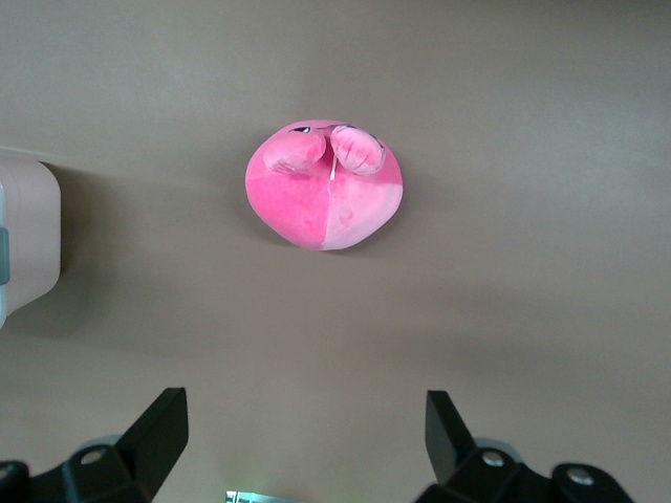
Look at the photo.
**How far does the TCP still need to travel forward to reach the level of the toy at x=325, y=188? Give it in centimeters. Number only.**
26.4

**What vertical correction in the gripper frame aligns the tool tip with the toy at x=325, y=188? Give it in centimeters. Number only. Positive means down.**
-9.6

